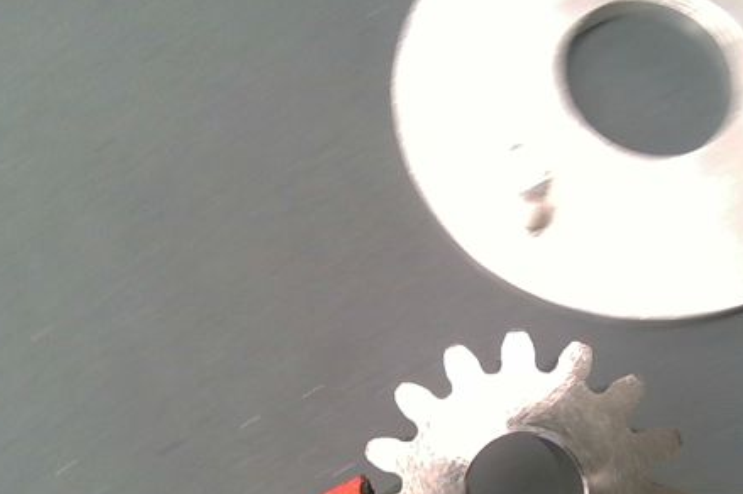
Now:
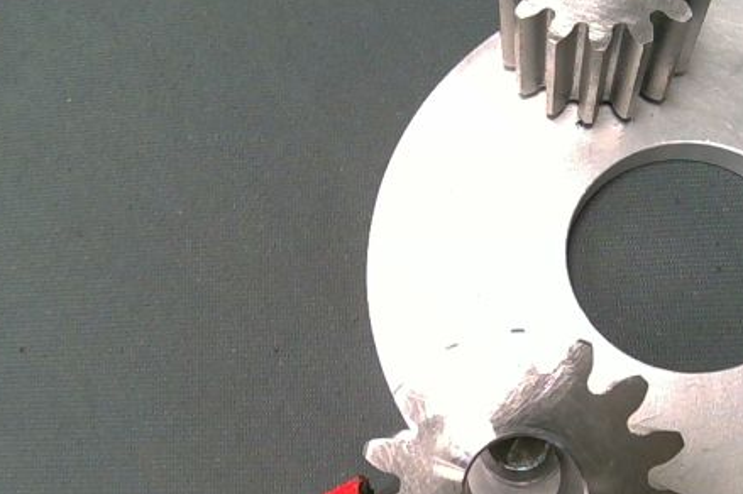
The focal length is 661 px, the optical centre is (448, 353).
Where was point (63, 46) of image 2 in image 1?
out of view
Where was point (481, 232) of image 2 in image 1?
[495, 51]
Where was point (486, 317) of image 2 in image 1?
[496, 112]
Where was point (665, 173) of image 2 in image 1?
[636, 20]
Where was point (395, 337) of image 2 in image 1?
[425, 125]
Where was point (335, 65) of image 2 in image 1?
out of view
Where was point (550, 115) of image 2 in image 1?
out of view
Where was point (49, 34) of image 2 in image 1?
out of view
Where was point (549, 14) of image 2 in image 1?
out of view
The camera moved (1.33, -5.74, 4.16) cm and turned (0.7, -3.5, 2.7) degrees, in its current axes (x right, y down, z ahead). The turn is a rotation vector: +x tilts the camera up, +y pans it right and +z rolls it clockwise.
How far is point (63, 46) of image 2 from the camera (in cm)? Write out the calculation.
Match in image 1: out of view, so can't triangulate
Estimated depth ≈ 17.3 cm
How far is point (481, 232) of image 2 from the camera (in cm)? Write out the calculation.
Match in image 1: (495, 51)
Lens distortion: small
With the camera's turn undone = (495, 51) rotated by (-0.7, 3.5, -2.7) degrees = (521, 56)
Disparity in y = 56 - 232 = -176 px
Pixels from centre = 56 - 353 = -297 px
Depth = (focal length * move down - pixels from centre * move ahead) / disparity = (661 * (-5.74) - (-297) * 4.16) / (-176) = (-3794.14 - (-1235.52)) / (-176) = -2558.62 / (-176) = 14.5 cm
